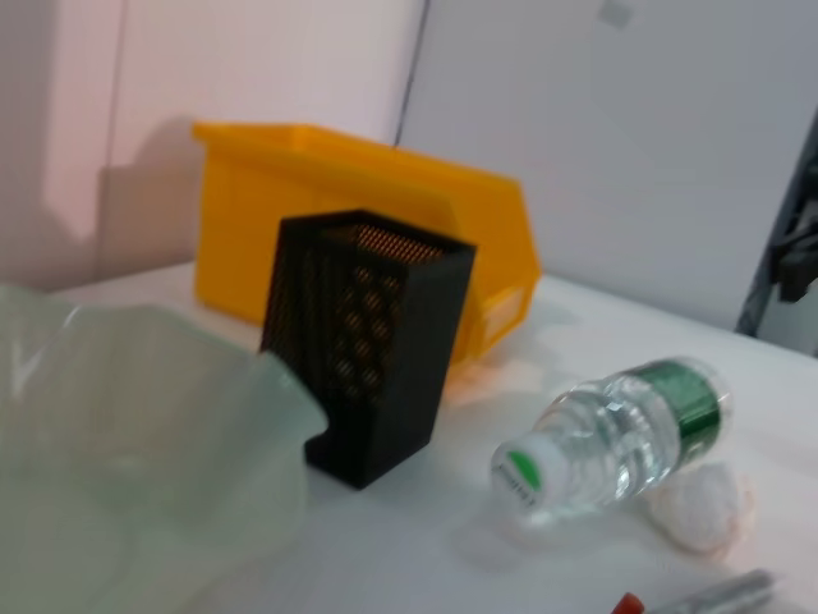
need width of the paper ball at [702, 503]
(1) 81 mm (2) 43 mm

2

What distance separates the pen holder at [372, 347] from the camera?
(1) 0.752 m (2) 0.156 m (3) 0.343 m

3

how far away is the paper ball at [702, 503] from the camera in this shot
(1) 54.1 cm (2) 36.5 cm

2

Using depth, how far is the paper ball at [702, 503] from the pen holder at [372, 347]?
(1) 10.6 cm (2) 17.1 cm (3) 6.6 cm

2

